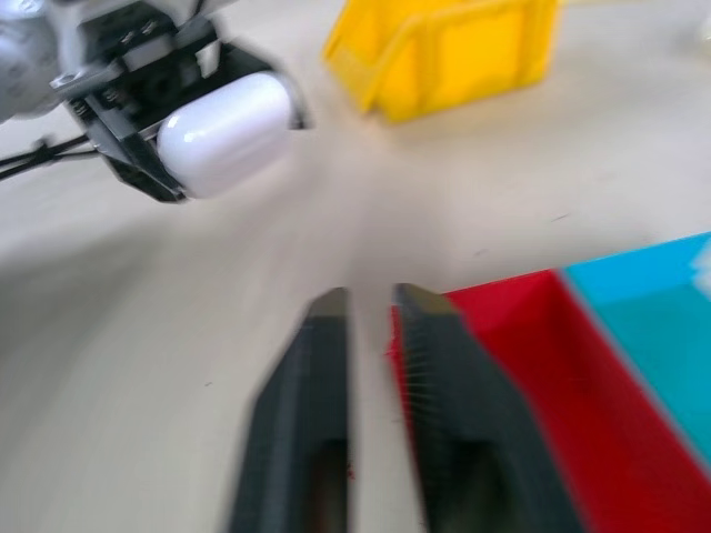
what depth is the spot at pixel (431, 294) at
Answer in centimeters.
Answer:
~8.9 centimetres
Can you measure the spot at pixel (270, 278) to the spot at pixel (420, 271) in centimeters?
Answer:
~8.9 centimetres
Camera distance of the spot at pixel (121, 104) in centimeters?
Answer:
~20.2 centimetres
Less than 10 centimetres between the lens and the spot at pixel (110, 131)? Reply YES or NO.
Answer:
NO
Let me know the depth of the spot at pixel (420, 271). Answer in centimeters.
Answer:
~24.5 centimetres
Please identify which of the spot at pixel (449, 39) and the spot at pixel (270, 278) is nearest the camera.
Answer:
The spot at pixel (270, 278)
